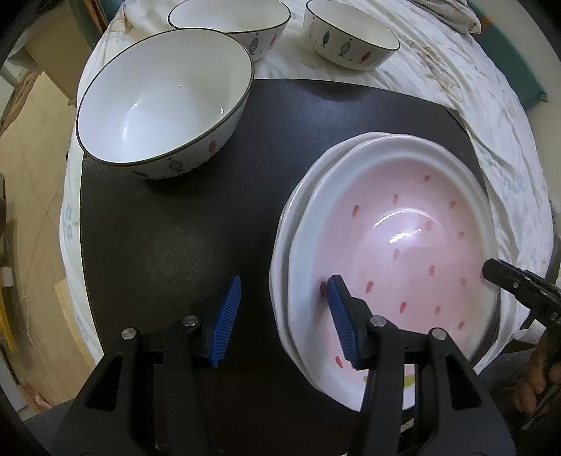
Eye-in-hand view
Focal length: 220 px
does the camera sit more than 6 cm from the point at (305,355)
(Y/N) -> Y.
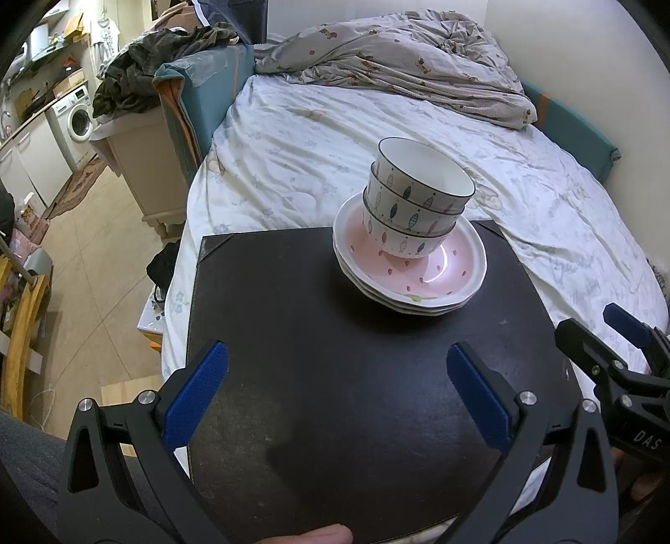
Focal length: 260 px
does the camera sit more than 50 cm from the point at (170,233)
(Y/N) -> Y.
